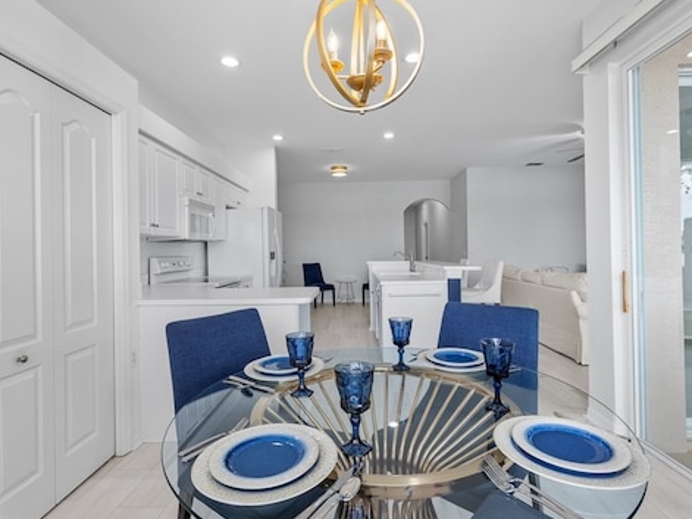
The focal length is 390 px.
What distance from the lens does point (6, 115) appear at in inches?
64.4

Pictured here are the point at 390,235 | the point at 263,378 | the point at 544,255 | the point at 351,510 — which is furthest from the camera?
the point at 390,235

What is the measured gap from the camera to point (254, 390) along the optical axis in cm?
137

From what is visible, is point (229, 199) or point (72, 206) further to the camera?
point (229, 199)

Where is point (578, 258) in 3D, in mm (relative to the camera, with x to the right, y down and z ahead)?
(4304, -35, 7244)

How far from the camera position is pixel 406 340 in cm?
154

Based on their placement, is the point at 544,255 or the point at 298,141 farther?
the point at 544,255

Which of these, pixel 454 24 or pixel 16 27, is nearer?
pixel 16 27

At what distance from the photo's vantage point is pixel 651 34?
1993 mm

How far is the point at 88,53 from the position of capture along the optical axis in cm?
207

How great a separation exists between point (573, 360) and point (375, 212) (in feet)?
17.4

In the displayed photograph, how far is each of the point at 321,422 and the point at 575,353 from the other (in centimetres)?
374

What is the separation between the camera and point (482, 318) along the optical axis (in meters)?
1.88

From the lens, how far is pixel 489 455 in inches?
36.9

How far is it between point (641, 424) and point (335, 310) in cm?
540

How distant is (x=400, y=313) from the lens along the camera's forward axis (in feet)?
12.6

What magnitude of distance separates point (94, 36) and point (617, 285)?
3.65 metres

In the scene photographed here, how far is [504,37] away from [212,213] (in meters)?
3.07

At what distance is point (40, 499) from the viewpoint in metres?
1.80

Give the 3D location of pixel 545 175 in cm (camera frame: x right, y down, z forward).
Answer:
(371, -156, 722)

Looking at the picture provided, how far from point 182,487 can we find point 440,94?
367cm

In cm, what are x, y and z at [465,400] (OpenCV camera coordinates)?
(39, 45, 128)

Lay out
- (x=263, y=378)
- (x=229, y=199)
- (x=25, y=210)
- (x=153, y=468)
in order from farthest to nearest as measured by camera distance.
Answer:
(x=229, y=199)
(x=153, y=468)
(x=25, y=210)
(x=263, y=378)
